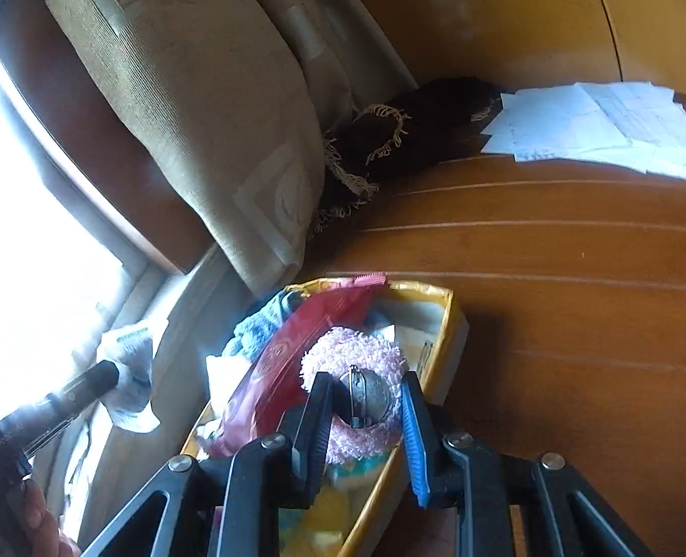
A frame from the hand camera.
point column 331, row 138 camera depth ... 16 inches
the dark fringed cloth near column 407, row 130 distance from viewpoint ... 16 inches
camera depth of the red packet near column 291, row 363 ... 7 inches
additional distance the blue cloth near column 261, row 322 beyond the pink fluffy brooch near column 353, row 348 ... 5 inches
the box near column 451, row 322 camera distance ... 7 inches
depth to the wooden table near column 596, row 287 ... 7 inches
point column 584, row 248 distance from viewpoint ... 7 inches
